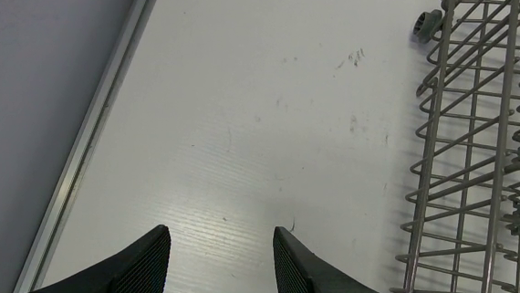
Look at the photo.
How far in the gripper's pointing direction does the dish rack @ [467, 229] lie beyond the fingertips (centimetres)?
12.4 centimeters
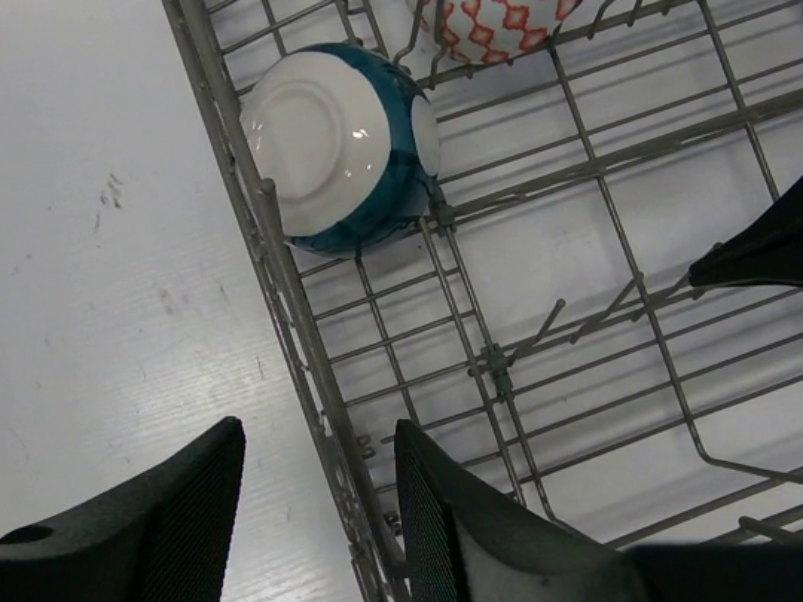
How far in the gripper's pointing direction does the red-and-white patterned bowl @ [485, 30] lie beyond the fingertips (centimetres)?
26.6 centimeters
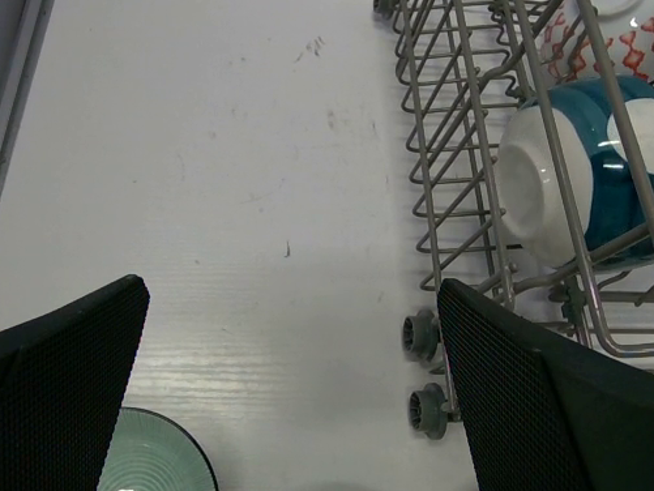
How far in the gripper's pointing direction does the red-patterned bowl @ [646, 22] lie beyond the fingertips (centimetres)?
29.2 centimeters
